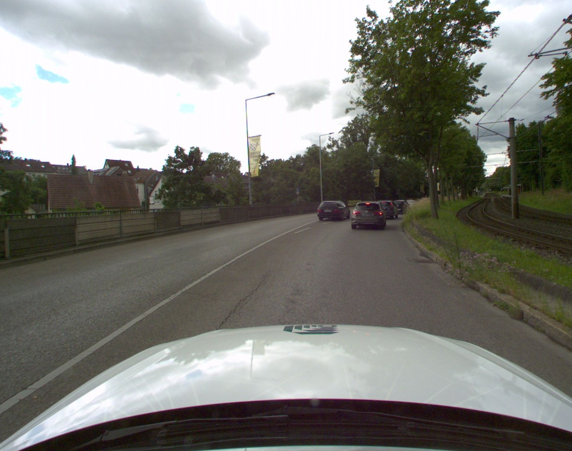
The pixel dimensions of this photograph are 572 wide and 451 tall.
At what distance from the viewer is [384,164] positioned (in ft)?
254

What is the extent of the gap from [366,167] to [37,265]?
6177 cm

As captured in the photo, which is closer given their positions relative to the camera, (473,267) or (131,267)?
(473,267)

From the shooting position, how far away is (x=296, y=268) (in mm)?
7536

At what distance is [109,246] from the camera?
443 inches

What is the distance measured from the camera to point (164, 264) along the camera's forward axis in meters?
8.29

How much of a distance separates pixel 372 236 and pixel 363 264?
6.58 metres

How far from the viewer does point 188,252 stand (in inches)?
397

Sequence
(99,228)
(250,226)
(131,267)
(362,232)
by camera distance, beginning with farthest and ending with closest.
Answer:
1. (250,226)
2. (362,232)
3. (99,228)
4. (131,267)

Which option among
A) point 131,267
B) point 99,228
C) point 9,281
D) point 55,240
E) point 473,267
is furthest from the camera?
point 99,228

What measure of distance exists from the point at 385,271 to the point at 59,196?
52.2m

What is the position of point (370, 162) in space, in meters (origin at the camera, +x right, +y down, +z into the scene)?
(18.87, -13.73, 70.55)

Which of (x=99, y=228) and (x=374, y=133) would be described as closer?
(x=99, y=228)

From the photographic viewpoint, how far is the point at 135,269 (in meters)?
7.74

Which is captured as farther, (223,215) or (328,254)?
(223,215)

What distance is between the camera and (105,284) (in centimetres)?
633

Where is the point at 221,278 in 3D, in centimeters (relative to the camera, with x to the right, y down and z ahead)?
(-125, 103, 669)

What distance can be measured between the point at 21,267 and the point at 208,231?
31.4 ft

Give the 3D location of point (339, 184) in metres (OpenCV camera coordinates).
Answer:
(10.51, -7.95, 62.73)

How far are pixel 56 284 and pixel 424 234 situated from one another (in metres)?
11.2

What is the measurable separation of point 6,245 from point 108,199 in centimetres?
4652

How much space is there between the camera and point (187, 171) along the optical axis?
105 feet

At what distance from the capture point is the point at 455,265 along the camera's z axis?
6486 millimetres
